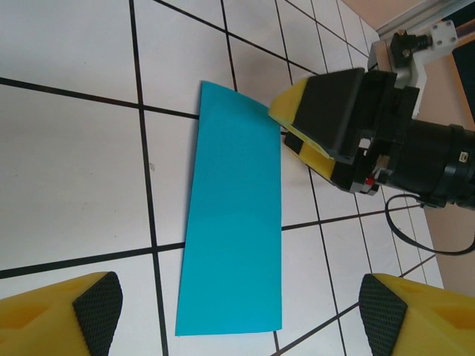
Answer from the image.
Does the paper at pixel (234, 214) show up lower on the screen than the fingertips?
no
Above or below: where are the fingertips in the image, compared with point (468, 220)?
below
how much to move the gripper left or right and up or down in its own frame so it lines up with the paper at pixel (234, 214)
left by 4mm and down by 61mm
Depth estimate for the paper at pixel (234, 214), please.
approx. 242mm
